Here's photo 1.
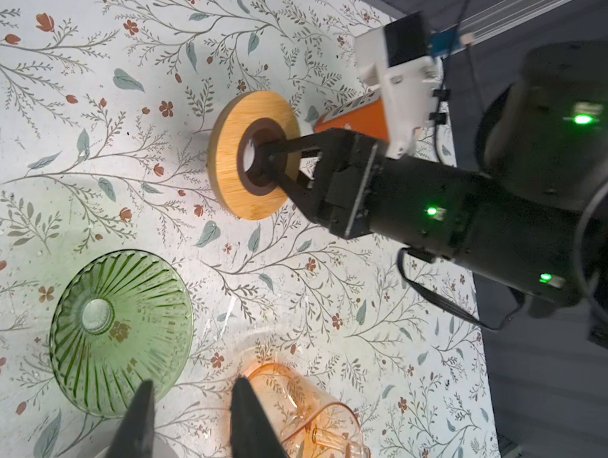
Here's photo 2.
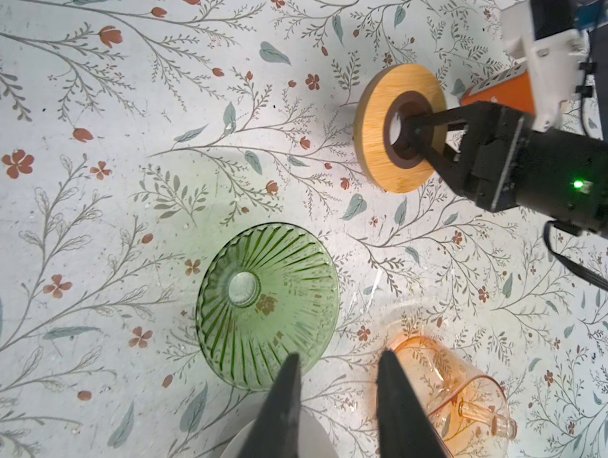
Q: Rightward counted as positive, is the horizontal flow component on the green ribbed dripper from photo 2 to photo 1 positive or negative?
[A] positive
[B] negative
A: B
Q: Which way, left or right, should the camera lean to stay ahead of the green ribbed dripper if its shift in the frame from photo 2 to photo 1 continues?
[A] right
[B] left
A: B
